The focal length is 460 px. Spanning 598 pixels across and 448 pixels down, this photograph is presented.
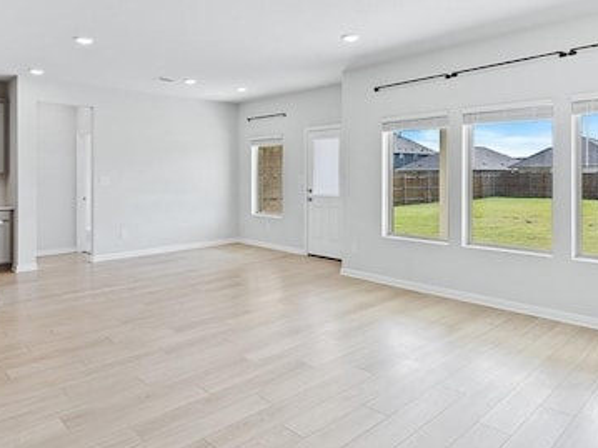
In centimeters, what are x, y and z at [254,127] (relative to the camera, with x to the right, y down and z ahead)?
(-84, -181, 836)

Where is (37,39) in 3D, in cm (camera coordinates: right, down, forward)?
(-260, -184, 438)

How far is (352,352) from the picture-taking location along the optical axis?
3.53 m

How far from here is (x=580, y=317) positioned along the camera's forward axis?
4055mm

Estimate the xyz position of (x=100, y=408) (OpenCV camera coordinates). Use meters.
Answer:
(-1.13, 1.04, 2.74)

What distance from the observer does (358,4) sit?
3480 mm

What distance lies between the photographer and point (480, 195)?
15.6ft

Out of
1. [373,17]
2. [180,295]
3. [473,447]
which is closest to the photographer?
[473,447]

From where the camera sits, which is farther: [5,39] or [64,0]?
[5,39]

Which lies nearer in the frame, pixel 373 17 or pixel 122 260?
pixel 373 17

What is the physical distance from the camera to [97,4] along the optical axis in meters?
3.45

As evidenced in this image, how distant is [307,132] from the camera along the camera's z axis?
740cm

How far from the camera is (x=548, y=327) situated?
403 cm

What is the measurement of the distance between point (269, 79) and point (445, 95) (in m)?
2.59

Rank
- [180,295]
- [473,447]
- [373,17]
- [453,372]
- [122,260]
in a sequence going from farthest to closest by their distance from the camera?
[122,260], [180,295], [373,17], [453,372], [473,447]

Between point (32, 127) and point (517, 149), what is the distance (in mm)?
6169

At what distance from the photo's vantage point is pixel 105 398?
9.36 feet

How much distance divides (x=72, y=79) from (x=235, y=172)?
3.37 m

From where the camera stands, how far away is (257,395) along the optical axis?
288 cm

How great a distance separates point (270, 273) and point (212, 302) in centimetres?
145

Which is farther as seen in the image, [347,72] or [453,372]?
[347,72]

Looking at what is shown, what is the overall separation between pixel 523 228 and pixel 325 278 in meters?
2.44

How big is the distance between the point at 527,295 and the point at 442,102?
6.91 ft
